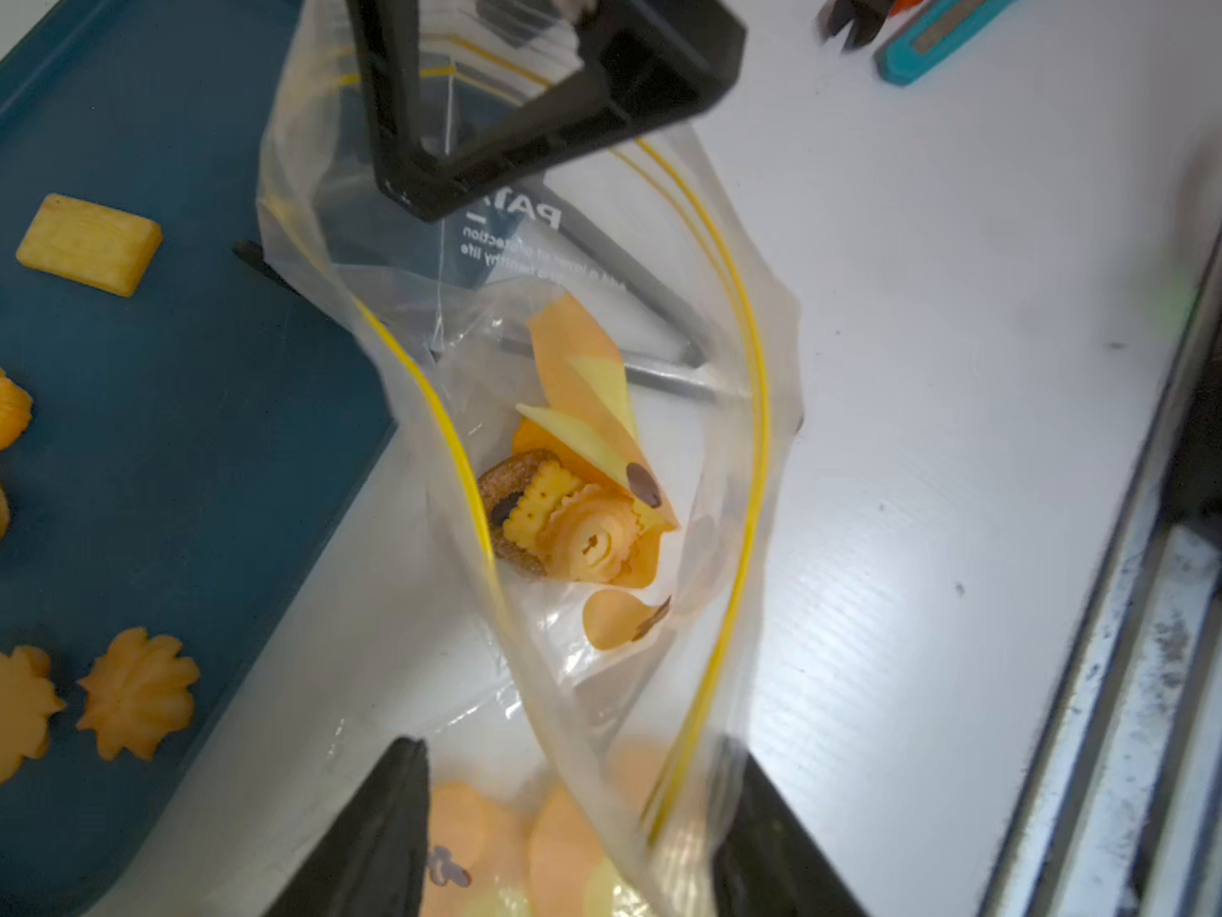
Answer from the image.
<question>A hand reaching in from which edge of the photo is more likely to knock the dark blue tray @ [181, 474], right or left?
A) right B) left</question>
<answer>B</answer>
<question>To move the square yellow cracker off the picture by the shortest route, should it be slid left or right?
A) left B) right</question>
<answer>A</answer>
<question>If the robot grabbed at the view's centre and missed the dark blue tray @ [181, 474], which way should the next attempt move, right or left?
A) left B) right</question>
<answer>A</answer>
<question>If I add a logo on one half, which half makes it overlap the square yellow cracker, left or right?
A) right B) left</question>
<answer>B</answer>
